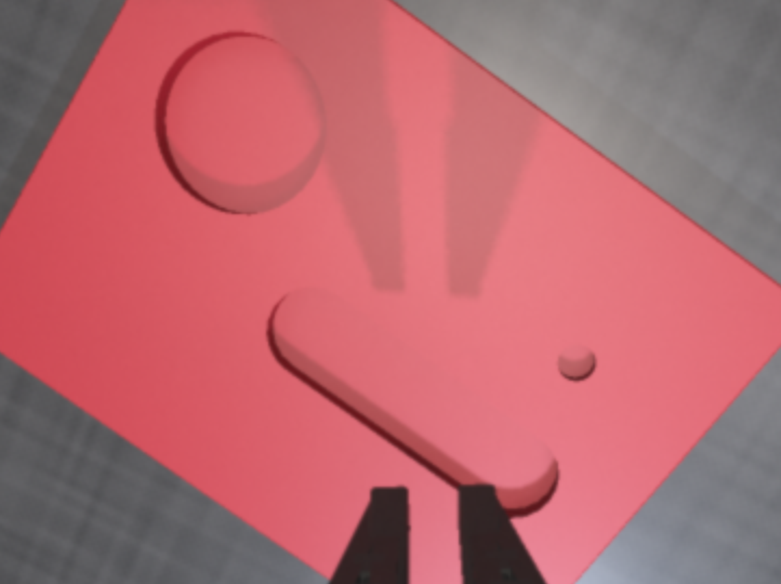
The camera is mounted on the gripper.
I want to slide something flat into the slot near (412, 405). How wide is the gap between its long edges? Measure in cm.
2
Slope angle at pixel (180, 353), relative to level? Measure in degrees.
0
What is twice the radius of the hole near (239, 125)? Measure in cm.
3
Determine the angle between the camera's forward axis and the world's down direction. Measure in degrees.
12
